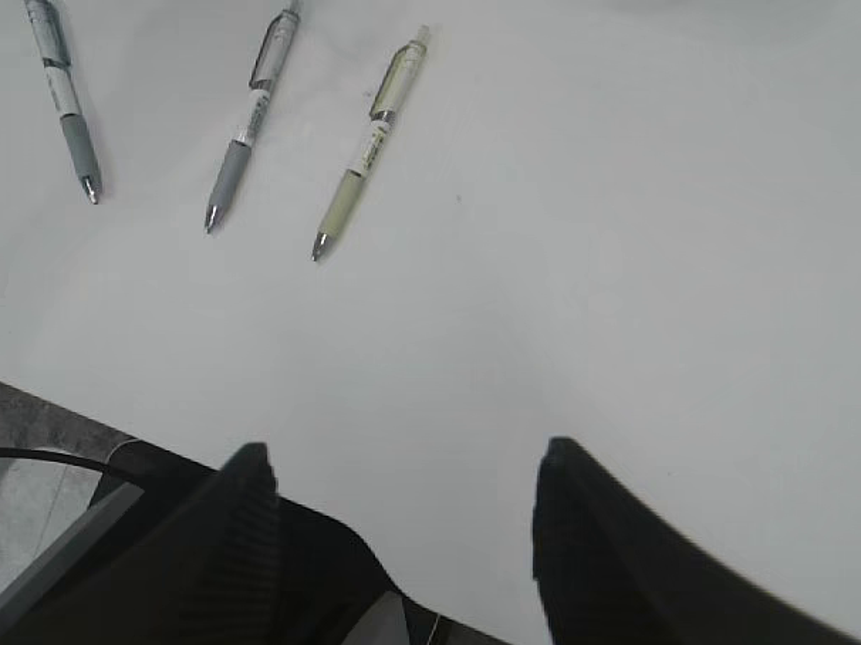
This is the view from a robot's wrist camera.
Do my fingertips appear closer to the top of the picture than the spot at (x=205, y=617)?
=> Yes.
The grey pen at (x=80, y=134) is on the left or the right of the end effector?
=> Left!
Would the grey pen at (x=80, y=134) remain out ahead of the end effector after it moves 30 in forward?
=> No.
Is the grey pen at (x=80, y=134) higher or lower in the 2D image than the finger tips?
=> Higher.
